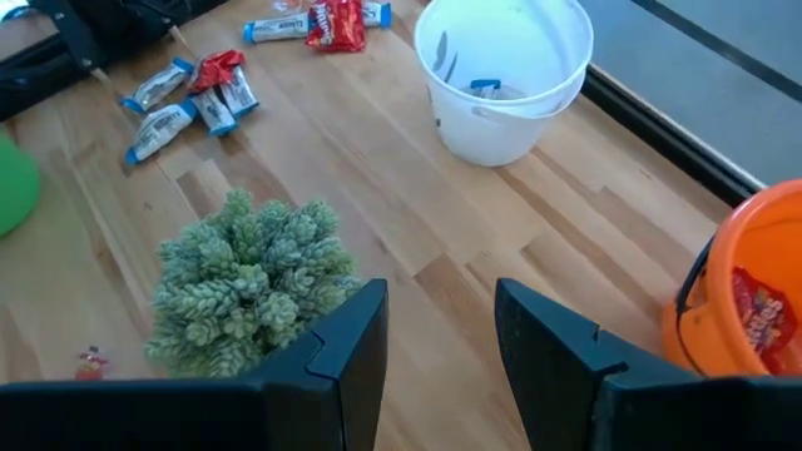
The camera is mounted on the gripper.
Measured horizontally, which is nearer the right border of the photo: the red packet at x=752, y=308 or the potted green spiky plant at x=251, y=283? the red packet
Which word wrongly describes where the red packet at x=752, y=308 is relative to the potted green spiky plant at x=251, y=283, left or right? left
